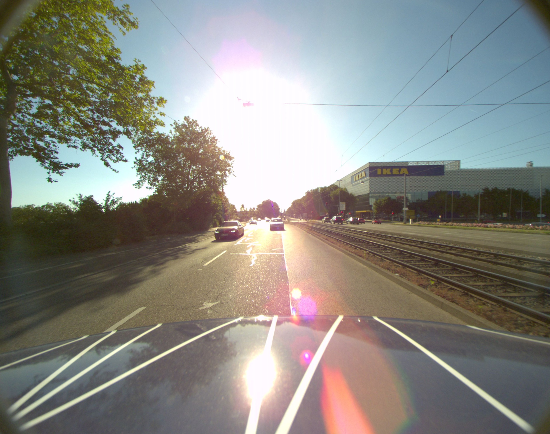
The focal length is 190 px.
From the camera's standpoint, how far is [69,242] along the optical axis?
9.24m

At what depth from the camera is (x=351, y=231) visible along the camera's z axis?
22.7 metres

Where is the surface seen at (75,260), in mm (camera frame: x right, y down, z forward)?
(-8655, 1804, 8312)

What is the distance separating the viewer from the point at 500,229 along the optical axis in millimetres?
22045

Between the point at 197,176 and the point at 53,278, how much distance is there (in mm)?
23420

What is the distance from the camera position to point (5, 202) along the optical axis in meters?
7.89

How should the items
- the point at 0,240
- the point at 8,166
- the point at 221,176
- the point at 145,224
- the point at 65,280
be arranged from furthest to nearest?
1. the point at 221,176
2. the point at 145,224
3. the point at 8,166
4. the point at 0,240
5. the point at 65,280

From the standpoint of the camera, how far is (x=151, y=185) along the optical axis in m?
23.8

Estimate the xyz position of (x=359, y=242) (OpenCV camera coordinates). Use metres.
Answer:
(5.63, 1.61, 13.06)

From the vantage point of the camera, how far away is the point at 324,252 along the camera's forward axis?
8.68 m

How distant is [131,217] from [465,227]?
3755 cm

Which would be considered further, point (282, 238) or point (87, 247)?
point (282, 238)

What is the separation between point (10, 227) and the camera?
7.92 meters

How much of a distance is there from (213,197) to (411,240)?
2552 cm

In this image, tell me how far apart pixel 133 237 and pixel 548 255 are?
71.0 feet

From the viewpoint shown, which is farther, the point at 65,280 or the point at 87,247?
the point at 87,247

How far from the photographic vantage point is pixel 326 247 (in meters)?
9.93

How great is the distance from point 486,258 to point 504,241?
309 inches

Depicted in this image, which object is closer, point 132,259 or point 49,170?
point 132,259

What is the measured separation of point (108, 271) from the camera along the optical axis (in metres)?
6.73

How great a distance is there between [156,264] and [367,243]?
1140cm

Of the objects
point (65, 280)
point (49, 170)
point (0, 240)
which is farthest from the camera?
point (49, 170)

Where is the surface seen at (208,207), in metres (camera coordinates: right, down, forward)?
(-9.51, -1.55, 26.96)
